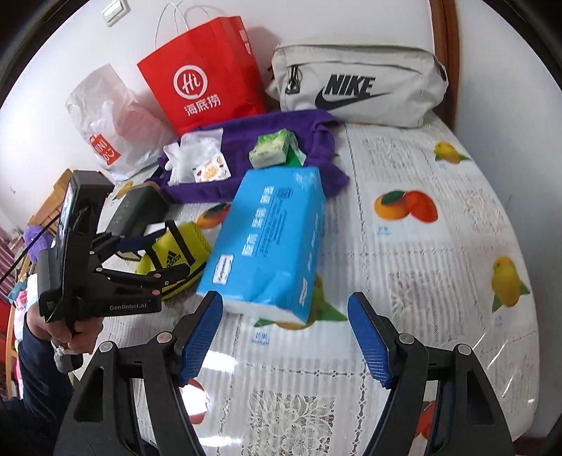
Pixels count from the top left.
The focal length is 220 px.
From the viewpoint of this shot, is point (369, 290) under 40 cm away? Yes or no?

Yes.

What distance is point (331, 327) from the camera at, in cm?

Approximately 18.2 cm.

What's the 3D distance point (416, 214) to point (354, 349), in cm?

Approximately 17.1 cm.

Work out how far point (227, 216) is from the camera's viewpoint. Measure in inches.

Approximately 8.4 in.

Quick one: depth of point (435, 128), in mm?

Approximately 318 mm.

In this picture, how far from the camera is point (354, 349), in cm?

Approximately 16.5 cm.

